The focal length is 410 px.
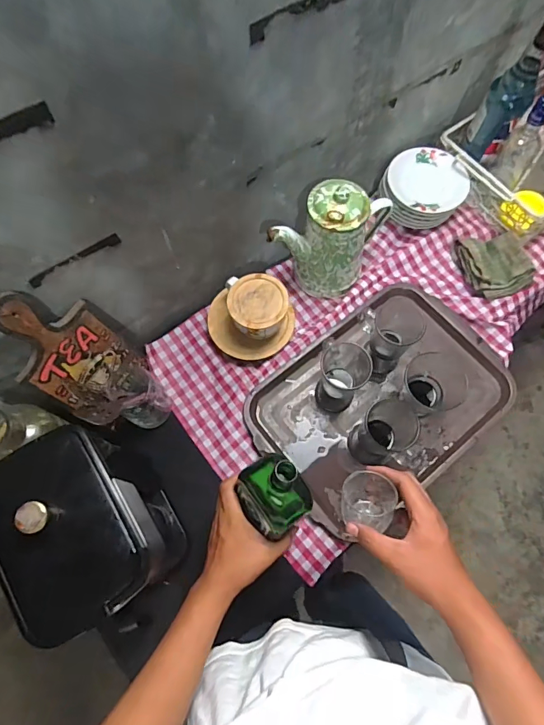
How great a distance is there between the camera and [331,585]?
89.3 centimetres

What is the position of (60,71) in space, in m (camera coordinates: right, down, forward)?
(-0.187, -0.257, 0.365)

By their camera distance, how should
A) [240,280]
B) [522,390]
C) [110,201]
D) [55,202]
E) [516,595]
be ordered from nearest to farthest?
[55,202]
[110,201]
[240,280]
[516,595]
[522,390]

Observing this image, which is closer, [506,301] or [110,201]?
[110,201]

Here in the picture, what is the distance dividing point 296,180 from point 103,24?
14.95 inches

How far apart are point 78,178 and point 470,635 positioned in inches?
23.47

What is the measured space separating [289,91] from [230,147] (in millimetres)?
102

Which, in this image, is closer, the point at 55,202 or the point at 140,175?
the point at 55,202

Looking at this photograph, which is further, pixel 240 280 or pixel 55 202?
pixel 240 280

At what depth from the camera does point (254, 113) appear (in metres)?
0.531

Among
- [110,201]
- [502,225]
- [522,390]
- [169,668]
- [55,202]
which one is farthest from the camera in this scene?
[522,390]

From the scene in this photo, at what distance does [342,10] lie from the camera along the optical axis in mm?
491

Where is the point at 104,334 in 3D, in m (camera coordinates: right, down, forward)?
(-0.263, -0.043, 0.650)

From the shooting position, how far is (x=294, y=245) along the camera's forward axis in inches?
26.90

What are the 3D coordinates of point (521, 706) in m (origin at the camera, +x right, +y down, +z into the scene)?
(0.197, 0.271, 0.327)

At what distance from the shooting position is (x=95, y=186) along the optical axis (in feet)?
1.577

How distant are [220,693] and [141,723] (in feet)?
0.297

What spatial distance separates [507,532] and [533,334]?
2.460 feet

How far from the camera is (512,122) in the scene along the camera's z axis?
728 mm

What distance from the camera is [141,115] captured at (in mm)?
449

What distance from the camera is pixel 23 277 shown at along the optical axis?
0.515 meters

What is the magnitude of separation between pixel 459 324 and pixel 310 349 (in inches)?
10.99

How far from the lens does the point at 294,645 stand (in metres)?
0.461
